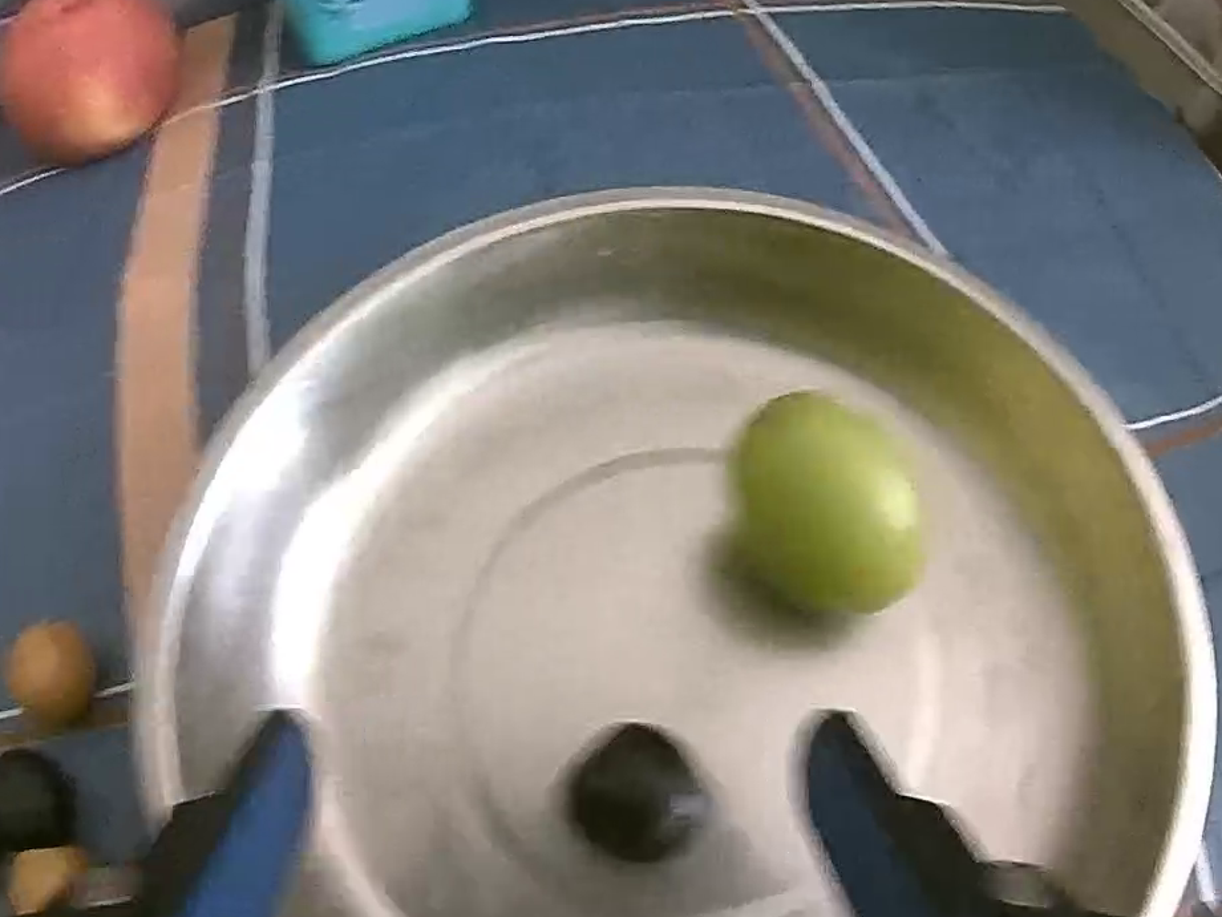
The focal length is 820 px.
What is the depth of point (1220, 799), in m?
0.152
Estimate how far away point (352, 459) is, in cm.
19.5
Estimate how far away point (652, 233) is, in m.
0.200
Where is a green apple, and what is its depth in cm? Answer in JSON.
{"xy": [824, 493], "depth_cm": 15.7}
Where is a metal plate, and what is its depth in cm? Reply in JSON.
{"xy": [448, 536], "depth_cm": 19.7}
